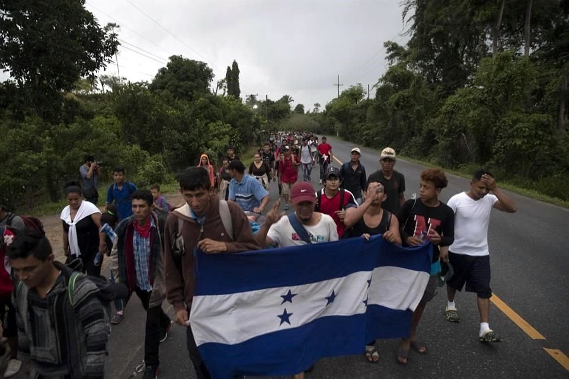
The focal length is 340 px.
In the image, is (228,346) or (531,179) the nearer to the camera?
(228,346)

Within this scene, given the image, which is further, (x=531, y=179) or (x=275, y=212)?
(x=531, y=179)

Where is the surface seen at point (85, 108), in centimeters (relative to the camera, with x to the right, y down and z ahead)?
(-1022, -415, 1747)

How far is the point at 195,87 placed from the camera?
33.1 metres

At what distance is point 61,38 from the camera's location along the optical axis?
12.3 meters

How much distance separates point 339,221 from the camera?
3645 mm

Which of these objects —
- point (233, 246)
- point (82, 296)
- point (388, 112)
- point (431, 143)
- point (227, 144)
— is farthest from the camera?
point (388, 112)

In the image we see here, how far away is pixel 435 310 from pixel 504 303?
90 cm

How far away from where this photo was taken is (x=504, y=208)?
361 cm

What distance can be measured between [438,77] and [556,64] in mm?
10987

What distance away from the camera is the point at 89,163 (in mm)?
7645

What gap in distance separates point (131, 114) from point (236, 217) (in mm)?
16529

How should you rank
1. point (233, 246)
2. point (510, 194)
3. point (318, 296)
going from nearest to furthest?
point (233, 246)
point (318, 296)
point (510, 194)

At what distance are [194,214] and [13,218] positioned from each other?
7.20ft

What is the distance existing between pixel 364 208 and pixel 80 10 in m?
15.4

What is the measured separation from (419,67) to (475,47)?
13.5 ft

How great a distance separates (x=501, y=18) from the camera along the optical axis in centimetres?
1917

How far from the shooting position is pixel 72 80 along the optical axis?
13.6 metres

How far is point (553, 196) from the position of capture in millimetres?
11648

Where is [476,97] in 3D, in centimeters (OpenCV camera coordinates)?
(943, -452, 1672)

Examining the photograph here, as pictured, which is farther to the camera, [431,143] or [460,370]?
[431,143]

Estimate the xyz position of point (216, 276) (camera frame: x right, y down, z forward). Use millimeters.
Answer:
(-517, 656, 2574)

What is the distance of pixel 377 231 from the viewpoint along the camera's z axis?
3.22 meters
